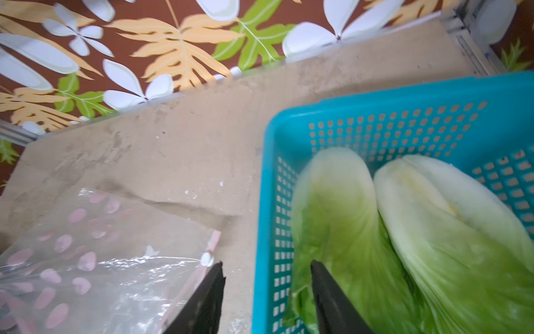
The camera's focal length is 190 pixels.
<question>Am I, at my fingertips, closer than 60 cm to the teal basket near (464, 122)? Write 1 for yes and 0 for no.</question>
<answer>1</answer>
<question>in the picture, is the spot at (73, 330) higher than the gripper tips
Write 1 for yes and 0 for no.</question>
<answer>0</answer>
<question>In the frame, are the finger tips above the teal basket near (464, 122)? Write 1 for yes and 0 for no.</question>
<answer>0</answer>
